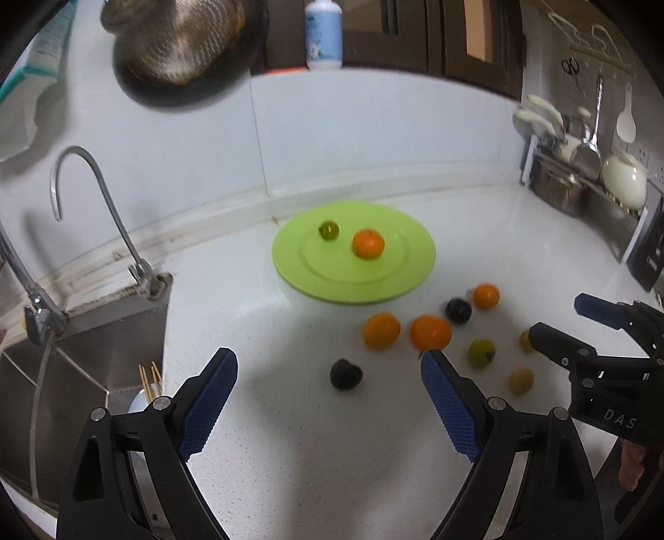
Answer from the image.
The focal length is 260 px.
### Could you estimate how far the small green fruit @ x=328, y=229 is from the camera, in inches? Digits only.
13.8

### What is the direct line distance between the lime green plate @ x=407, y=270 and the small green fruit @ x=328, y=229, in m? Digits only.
0.124

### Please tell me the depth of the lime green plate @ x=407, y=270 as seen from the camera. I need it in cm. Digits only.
29.8

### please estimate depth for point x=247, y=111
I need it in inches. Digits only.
11.7

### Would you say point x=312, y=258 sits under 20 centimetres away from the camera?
no

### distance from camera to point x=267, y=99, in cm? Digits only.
29.6

